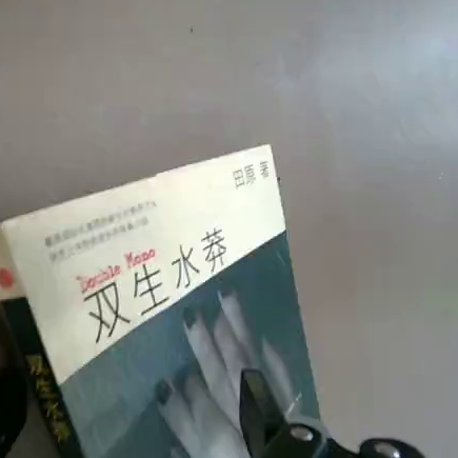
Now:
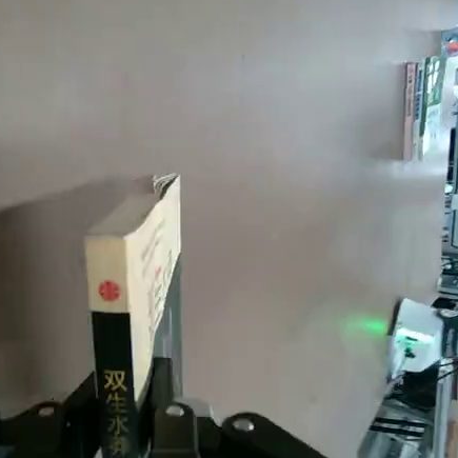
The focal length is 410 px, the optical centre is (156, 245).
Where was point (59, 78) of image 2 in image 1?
out of view
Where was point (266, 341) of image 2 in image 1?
[448, 304]
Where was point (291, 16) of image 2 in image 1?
out of view
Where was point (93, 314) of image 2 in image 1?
on the gripper
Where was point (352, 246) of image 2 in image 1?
out of view
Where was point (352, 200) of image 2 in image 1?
out of view
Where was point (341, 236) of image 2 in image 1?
out of view
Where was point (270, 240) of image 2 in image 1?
[439, 179]
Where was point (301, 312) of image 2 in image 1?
out of view
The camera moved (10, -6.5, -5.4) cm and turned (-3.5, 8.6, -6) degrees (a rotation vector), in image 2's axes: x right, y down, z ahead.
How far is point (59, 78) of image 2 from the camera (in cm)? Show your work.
Match in image 1: out of view, so can't triangulate
Depth ≈ 28.3 cm
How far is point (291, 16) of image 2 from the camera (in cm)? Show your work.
Match in image 1: out of view, so can't triangulate
Depth ≈ 51.5 cm
